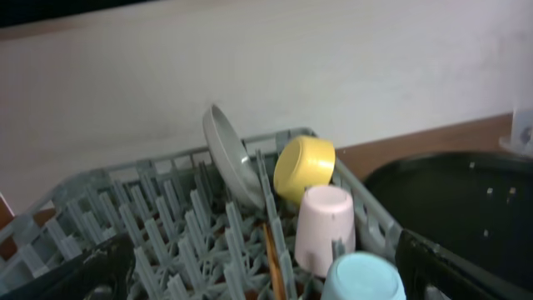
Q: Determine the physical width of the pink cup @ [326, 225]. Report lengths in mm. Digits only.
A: 64
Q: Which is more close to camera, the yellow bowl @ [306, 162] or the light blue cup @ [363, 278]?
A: light blue cup
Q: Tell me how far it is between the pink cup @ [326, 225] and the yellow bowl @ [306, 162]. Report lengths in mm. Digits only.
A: 117
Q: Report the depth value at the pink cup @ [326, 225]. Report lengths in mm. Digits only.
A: 286
